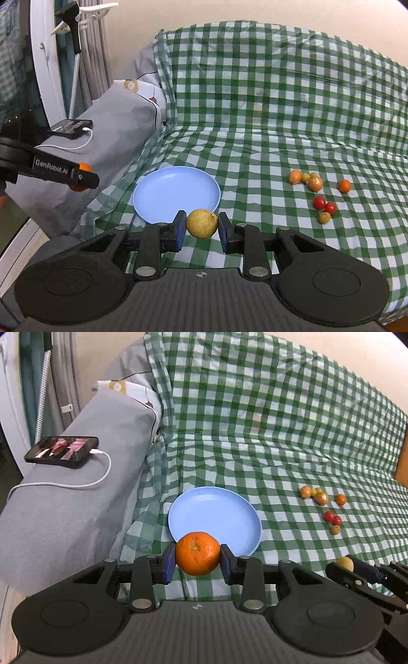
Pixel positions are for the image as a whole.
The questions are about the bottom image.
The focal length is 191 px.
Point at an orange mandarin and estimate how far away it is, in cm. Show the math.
Pixel: (197, 553)
Edges: (197, 531), (197, 576)
Span in pixels = 576 - 531 = 45 px
Physical span ≈ 3.3 cm
Distance = focal length × physical span / span in pixels = 191 × 3.3 / 45 = 14.0 cm
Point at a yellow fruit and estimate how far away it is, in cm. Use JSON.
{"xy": [345, 564], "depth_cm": 14.4}
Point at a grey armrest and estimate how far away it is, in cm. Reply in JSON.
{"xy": [63, 511], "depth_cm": 20.9}
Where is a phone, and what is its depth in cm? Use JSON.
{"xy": [62, 451], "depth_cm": 25.2}
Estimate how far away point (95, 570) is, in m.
0.076
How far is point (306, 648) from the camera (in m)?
0.035
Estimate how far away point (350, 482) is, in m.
0.576
